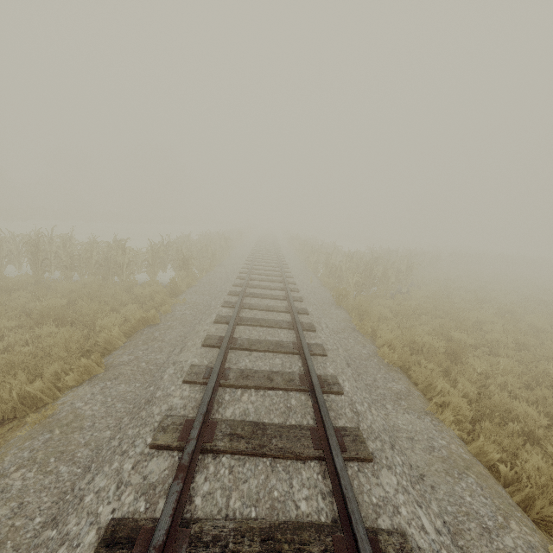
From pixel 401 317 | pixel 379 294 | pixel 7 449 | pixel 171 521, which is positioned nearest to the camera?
pixel 171 521

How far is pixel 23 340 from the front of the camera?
5746 millimetres

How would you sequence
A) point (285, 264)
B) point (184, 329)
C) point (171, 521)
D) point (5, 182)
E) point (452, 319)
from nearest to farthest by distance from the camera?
point (171, 521) → point (184, 329) → point (452, 319) → point (285, 264) → point (5, 182)

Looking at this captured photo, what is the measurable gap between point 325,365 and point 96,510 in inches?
148

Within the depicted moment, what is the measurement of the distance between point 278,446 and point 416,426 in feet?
7.27

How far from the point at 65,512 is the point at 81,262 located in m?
10.8

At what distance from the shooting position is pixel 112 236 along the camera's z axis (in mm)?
31516

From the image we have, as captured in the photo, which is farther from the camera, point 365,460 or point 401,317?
point 401,317

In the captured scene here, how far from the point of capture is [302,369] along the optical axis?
498 centimetres

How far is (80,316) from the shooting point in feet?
22.0

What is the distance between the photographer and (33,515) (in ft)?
7.91

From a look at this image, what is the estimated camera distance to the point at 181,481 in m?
2.45

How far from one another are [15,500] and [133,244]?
91.1 feet

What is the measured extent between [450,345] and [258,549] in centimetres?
657

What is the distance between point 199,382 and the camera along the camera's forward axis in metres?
4.20

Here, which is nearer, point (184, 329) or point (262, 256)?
point (184, 329)

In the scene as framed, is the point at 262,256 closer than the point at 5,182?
Yes

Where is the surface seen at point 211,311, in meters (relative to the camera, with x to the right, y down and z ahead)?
(-1.75, 0.94, 7.43)

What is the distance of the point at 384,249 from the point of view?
2608 centimetres

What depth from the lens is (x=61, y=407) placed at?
3.79 metres
